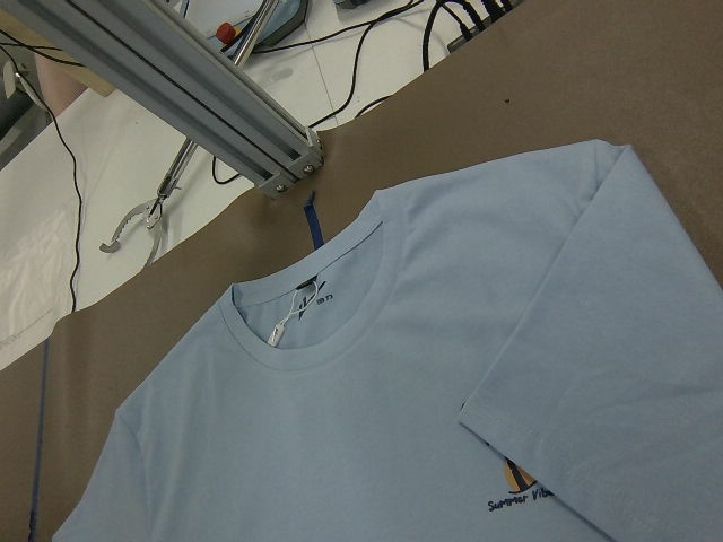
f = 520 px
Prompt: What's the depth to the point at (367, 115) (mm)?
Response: 465 millimetres.

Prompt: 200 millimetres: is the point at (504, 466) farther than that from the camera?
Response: Yes.

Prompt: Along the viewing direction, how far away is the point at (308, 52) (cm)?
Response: 73.3 centimetres.

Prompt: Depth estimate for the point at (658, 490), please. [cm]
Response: 25.8 centimetres.

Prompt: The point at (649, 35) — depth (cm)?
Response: 35.0 centimetres.

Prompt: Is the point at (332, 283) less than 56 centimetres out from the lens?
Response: Yes.

